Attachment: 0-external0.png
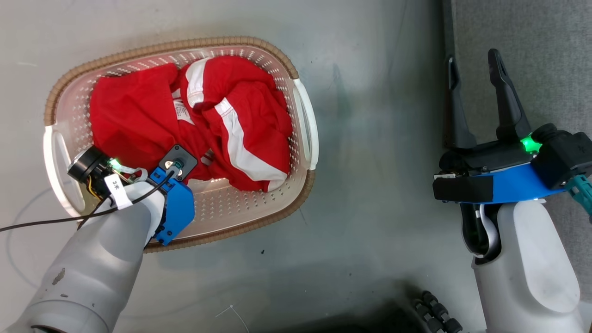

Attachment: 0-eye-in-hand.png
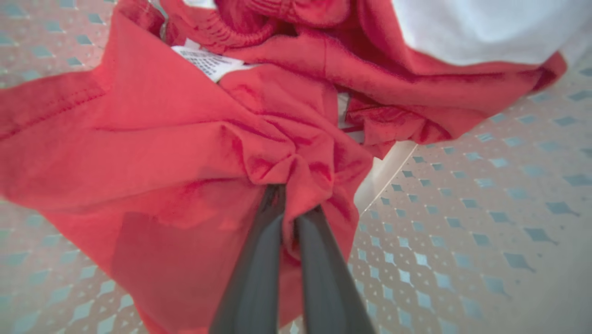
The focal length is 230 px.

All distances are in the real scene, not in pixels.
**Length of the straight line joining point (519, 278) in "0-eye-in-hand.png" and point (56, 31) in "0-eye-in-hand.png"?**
Around 219 mm.

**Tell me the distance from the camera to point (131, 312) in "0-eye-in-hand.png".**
Approximately 115 mm.

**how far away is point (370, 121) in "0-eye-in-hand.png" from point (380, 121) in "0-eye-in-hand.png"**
Somewhere around 7 mm.

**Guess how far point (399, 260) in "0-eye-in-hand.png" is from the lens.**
Somewhere near 120 mm.

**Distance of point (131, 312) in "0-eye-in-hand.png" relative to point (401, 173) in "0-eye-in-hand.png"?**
It's about 179 mm.

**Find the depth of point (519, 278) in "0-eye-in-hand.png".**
72 mm from the camera.

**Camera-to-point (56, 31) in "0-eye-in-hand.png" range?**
Somewhere near 102 mm.

